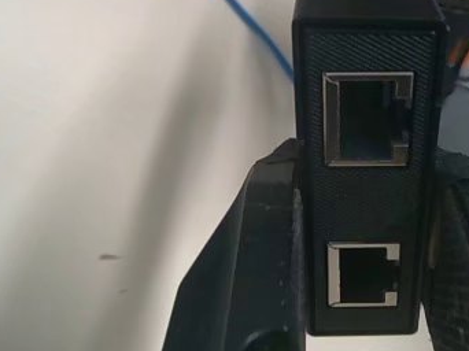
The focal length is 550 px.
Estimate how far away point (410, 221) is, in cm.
8.2
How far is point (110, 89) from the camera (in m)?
0.247
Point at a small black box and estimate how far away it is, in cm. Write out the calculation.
Location: (366, 22)
Edges: (298, 137), (436, 137)
Size in pixels = 436 - 298 = 138 px
Real size: about 2.0 cm
Depth = focal length * real size / size in pixels = 550 * 2.0 / 138 = 8.0 cm
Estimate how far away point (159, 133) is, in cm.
24.4
